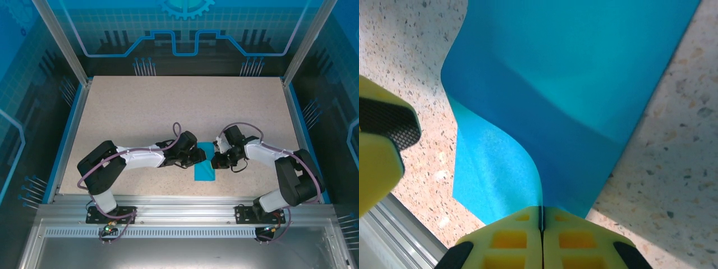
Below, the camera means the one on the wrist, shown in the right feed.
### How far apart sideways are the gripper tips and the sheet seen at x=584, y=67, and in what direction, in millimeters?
right by 16 mm

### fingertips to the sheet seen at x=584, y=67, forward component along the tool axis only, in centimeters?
2 cm

